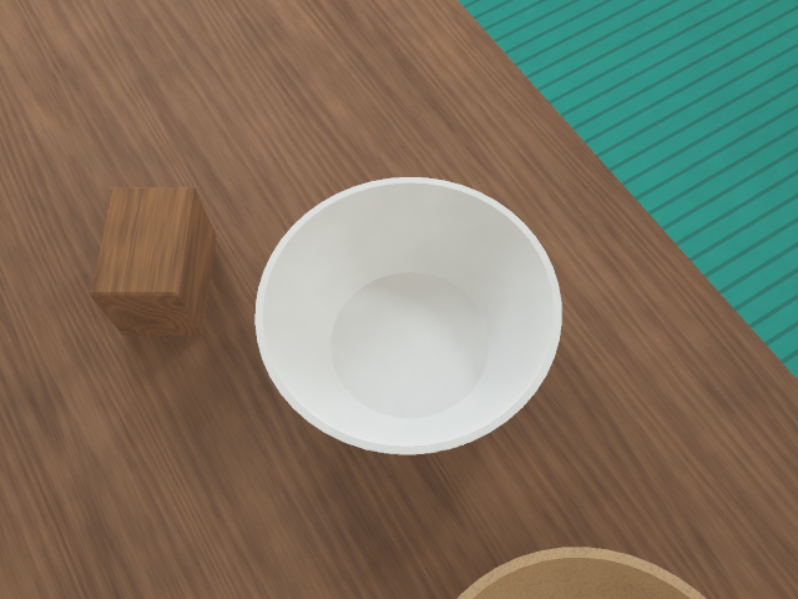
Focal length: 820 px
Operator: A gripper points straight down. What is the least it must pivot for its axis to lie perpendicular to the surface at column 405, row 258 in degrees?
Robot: 49
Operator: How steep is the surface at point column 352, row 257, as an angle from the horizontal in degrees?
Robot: 53
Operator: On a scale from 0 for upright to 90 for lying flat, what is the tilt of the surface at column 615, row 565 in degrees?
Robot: 5
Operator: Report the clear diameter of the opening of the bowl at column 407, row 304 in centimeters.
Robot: 16.5
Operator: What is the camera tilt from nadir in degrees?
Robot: 26
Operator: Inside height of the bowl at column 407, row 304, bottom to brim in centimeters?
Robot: 5.4
